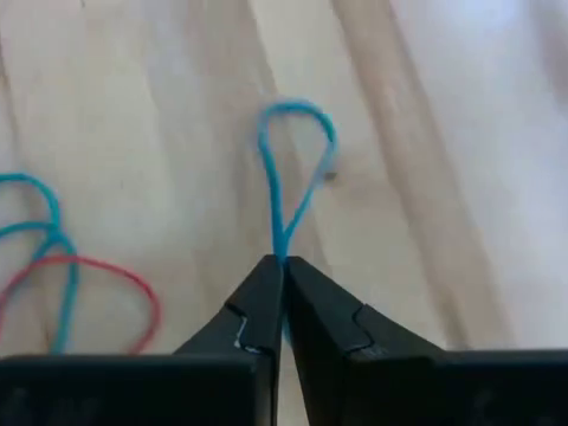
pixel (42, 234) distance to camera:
11.6 centimeters
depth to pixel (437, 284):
14.0 centimeters
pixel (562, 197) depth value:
15.4 centimeters
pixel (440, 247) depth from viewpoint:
14.2 centimeters
